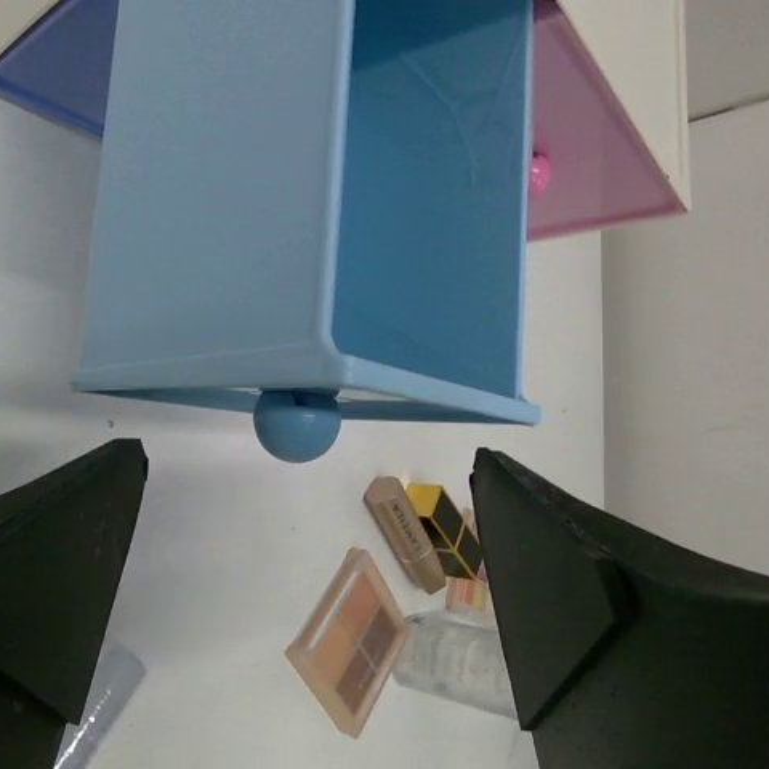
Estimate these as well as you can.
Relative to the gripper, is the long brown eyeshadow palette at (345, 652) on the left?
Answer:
nope
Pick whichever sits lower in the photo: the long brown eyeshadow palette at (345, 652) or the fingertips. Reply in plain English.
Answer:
The long brown eyeshadow palette at (345, 652) is lower in the photo.
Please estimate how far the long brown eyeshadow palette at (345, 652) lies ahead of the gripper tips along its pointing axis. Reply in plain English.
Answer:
The axial distance from the jaws to the long brown eyeshadow palette at (345, 652) is 1.8 centimeters.
